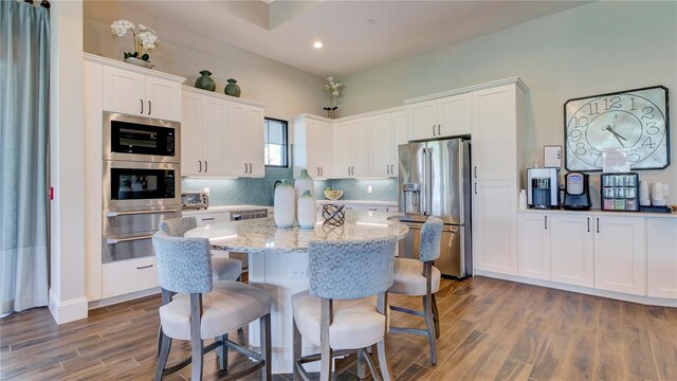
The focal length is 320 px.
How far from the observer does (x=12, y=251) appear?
9.63ft

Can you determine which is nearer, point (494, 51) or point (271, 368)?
point (271, 368)

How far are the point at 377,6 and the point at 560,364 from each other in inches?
150

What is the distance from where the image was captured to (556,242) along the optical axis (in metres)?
3.58

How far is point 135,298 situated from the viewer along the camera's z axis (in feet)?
10.9

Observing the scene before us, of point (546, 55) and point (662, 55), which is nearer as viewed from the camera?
point (662, 55)

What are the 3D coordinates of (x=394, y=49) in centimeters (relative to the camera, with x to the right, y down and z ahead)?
(87, -221, 497)

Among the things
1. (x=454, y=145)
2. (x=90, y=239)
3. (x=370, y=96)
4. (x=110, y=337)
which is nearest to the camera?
(x=110, y=337)

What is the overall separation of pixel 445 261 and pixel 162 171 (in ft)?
11.6

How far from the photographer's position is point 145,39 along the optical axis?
3.43 m

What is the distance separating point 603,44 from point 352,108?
373cm

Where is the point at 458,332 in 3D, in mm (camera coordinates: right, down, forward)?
(954, 1130, 2527)

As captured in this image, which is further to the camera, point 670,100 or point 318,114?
point 318,114

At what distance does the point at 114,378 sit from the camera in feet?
6.36

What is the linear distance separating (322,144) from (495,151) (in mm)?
2859

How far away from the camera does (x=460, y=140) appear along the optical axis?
13.1 feet

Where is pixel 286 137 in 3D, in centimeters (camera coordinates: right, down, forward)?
(-93, -95, 564)

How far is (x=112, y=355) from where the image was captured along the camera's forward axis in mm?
2211

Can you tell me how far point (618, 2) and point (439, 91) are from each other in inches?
86.1

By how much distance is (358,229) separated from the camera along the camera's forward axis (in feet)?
6.91

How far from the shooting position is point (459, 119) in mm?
4207

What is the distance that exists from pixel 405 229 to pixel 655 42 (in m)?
3.77

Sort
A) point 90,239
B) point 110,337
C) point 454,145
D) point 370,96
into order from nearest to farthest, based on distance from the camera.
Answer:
point 110,337 < point 90,239 < point 454,145 < point 370,96
